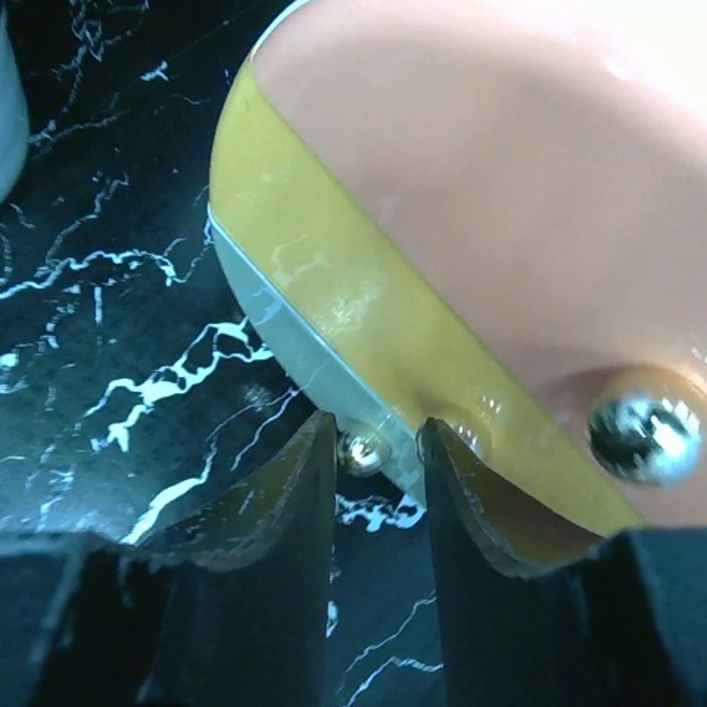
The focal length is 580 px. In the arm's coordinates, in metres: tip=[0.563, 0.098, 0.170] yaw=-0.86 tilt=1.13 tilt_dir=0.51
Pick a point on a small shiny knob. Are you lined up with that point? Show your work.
Small shiny knob: at (650, 420)
Going straight down, the gripper lands at: (263, 462)
Offset right in the picture ≈ 0.026 m
Offset up in the picture ≈ -0.002 m
Picture right, in the arm's axes = (cos(yaw), sin(yaw)) = (cos(-0.86), sin(-0.86)) = (0.652, -0.758)
Picture up, in the arm's axes = (-sin(yaw), cos(yaw)) = (0.758, 0.652)
Move = offset right × picture right + offset up × picture up = 0.026 × (0.652, -0.758) + (-0.002) × (0.758, 0.652) = (0.015, -0.021) m
New position = tip + move = (0.563, 0.098) + (0.015, -0.021) = (0.578, 0.077) m
Distance to move = √(0.015² + (-0.021)²) = 0.026 m
Lined up (within 0.02 m)? 0.026 ≥ 0.02, so no
